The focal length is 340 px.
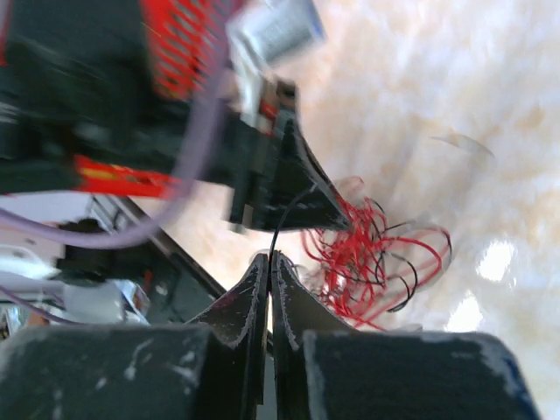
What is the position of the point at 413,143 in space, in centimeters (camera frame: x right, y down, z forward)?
(11.9, -6.2, 30.5)

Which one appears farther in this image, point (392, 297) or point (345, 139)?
point (345, 139)

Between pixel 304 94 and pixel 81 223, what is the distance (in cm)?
35.1

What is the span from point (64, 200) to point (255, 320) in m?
0.804

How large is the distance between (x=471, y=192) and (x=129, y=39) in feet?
0.837

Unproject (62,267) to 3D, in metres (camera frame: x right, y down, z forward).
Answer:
(-0.277, 0.069, 0.433)

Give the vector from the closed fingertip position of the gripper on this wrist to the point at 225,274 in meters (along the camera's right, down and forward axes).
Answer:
(-0.066, 0.059, 0.292)

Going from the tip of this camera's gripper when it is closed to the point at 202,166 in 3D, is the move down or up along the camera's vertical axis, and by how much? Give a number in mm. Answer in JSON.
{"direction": "up", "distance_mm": 51}

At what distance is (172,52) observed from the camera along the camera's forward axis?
440mm

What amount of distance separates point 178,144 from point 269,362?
0.176 m

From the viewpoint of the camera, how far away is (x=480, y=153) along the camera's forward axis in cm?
26.8

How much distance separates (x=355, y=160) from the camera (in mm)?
342

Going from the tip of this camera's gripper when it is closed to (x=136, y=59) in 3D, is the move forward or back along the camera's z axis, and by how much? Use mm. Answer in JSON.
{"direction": "forward", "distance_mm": 20}

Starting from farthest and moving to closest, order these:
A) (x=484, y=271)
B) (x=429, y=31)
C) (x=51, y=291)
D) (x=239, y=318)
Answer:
1. (x=51, y=291)
2. (x=429, y=31)
3. (x=484, y=271)
4. (x=239, y=318)

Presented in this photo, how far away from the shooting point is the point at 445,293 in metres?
0.268

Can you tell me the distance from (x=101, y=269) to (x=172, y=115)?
1.144 ft

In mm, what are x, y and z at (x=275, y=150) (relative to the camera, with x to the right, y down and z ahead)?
(-3, -40, 222)

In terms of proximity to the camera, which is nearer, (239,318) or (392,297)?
(239,318)

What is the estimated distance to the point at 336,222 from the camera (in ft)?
0.922

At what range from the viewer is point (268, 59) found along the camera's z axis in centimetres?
18.9

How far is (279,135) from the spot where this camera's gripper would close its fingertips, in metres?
0.098

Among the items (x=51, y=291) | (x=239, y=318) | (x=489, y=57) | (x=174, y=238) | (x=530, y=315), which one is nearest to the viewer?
(x=239, y=318)

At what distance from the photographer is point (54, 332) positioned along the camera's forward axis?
0.034m

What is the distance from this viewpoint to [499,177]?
0.842 ft

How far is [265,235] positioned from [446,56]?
0.256m

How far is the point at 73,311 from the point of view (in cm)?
71.8
